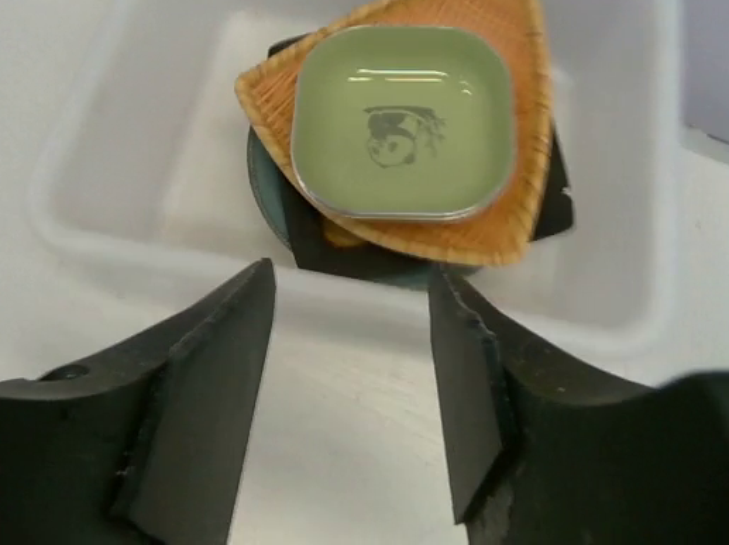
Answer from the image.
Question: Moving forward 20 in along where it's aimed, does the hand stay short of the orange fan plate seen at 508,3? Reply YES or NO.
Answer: NO

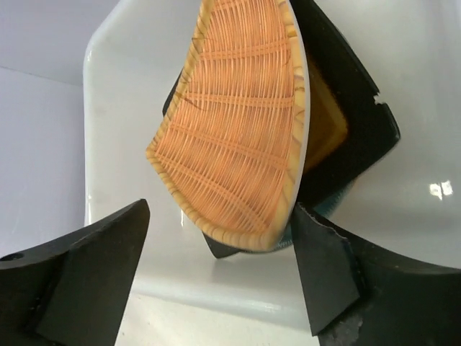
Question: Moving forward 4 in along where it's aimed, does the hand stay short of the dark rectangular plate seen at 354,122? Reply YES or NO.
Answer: NO

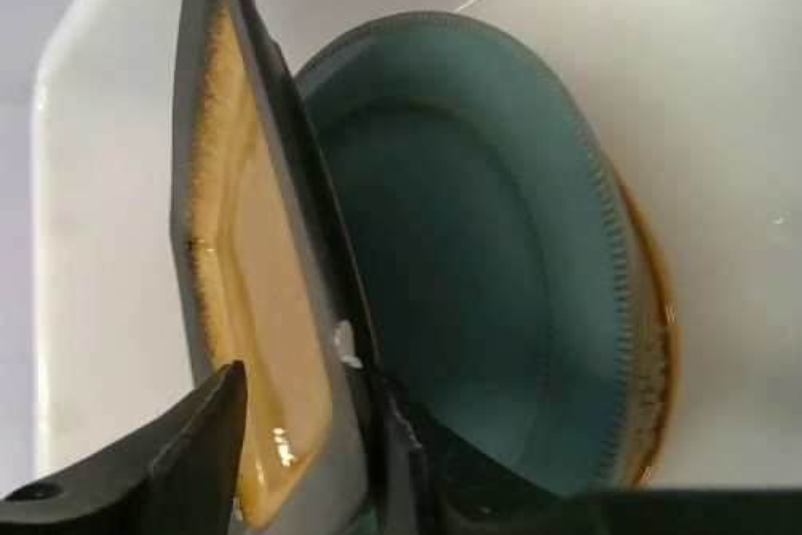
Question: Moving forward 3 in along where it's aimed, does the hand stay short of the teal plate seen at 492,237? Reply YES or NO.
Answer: NO

